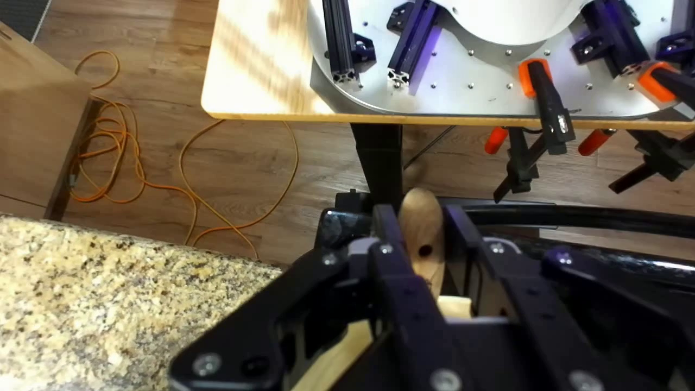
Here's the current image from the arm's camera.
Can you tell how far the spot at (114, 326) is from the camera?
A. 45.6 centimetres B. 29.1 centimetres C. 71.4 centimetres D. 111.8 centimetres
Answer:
A
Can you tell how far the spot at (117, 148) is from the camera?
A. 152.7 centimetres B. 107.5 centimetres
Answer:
A
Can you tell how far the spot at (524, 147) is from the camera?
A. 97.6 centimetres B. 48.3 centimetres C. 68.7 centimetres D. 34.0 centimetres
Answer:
B
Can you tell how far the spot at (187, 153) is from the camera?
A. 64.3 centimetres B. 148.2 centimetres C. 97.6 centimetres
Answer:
B
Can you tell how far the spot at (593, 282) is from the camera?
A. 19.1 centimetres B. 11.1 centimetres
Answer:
B
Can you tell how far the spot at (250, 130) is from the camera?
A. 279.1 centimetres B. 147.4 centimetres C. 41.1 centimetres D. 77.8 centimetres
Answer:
B
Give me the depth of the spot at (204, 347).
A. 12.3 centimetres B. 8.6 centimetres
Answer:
B
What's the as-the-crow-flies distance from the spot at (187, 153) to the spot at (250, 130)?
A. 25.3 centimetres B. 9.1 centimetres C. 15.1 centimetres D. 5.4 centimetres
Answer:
A
